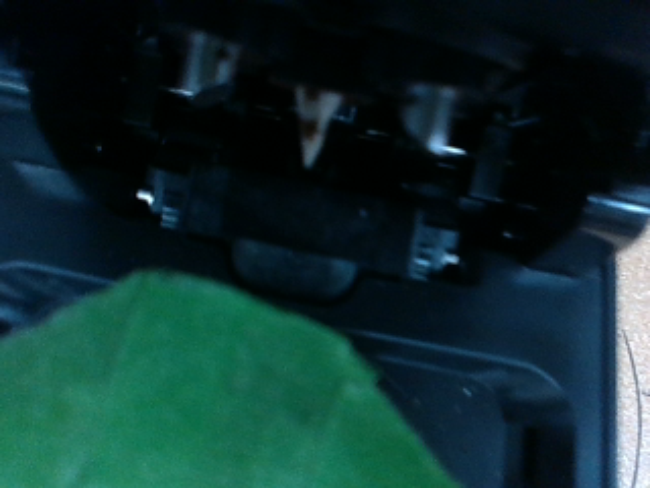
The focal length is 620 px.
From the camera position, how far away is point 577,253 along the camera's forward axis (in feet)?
0.350

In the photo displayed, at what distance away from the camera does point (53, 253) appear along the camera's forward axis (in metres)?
0.105

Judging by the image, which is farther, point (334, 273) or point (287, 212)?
point (334, 273)

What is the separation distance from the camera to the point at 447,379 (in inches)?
4.54

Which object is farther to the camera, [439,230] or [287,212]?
[439,230]

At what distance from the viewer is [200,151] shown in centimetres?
10.8

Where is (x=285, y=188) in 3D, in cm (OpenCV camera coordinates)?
(-0.7, -0.7, 8.1)

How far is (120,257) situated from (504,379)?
2.78 inches

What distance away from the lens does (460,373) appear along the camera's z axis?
0.115m

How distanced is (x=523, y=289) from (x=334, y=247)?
0.048 meters

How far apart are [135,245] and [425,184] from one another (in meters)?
0.054

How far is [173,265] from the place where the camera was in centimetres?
10.7

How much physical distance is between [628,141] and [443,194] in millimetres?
35

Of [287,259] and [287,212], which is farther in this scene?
[287,259]

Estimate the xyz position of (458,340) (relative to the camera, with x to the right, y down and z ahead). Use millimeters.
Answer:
(21, 17, 109)

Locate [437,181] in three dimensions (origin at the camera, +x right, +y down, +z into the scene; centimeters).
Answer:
(2.0, -1.2, 11.8)

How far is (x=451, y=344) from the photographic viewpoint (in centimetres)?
10.8

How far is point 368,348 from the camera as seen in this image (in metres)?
0.112

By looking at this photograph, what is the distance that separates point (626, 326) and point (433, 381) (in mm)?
342

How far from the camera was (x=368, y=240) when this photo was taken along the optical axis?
8.1 cm

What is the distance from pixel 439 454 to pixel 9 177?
0.089 metres
